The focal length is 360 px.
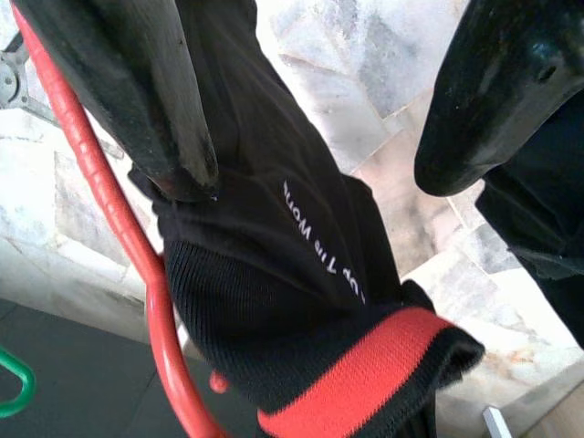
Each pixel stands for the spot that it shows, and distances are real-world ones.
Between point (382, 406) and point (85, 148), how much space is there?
94mm

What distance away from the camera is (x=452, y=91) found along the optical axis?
0.236 feet

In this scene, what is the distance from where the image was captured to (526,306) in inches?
37.78

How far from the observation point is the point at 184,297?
3.83 inches

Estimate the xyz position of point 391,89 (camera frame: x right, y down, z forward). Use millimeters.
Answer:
(209, -277, 756)

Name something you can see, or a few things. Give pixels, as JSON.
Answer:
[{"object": "red band", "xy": [366, 366]}, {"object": "red hanger bar", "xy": [137, 264]}]

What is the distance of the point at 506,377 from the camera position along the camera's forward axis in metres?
1.082

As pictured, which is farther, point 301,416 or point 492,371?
point 492,371

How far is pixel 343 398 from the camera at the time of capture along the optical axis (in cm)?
8.0

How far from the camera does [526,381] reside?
1.082 metres

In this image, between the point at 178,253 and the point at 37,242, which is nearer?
the point at 178,253

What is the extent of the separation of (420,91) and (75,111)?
777 millimetres

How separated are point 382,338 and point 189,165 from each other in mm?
60

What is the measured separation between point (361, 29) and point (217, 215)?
724 mm

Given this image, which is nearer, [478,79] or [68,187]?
[478,79]

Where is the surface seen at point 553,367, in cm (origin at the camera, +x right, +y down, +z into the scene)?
(76.5, 42.2, 104.6)

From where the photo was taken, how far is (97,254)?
1.061 meters

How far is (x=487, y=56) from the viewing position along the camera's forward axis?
0.062m
